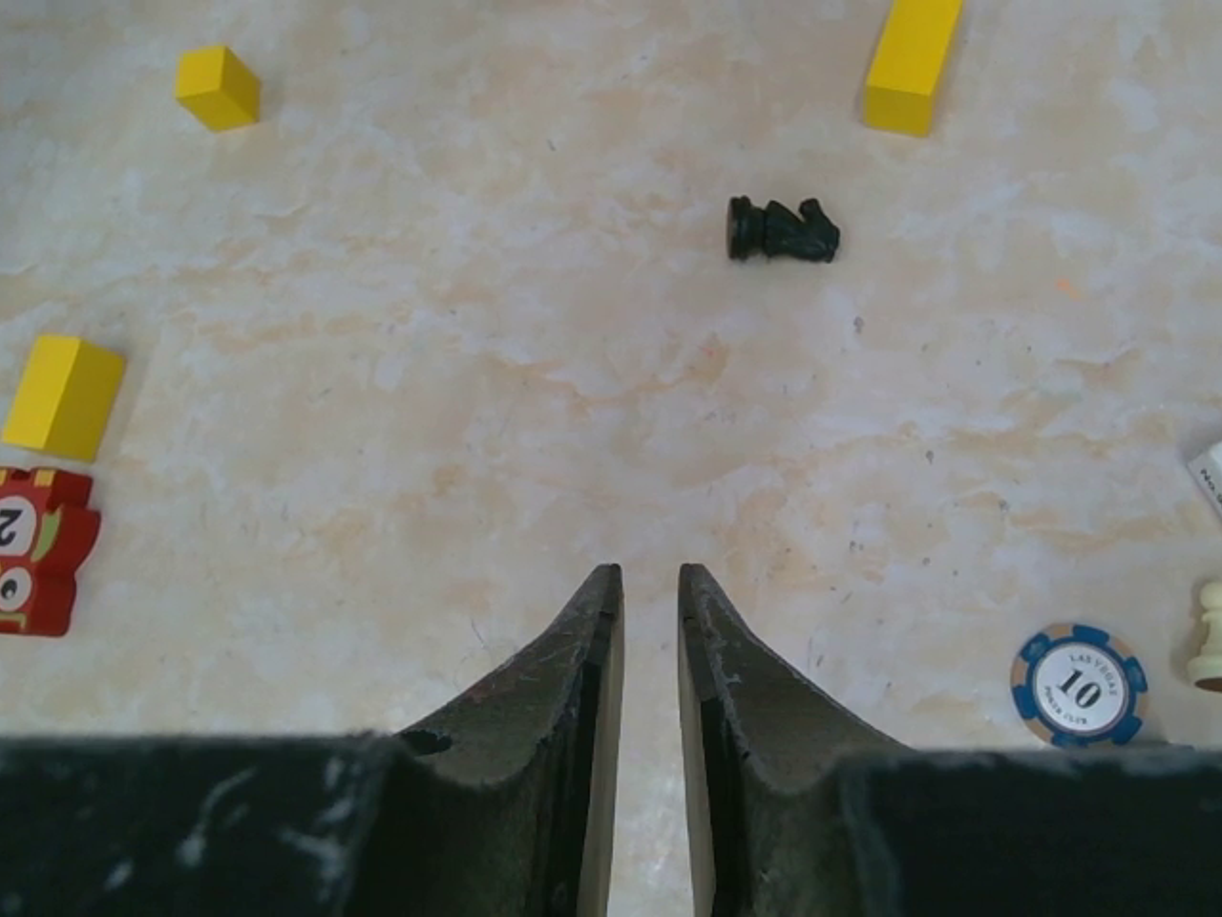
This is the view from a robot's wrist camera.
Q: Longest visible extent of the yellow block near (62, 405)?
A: Approximately 50mm.
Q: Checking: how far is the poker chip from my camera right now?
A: The poker chip sits about 259mm away.
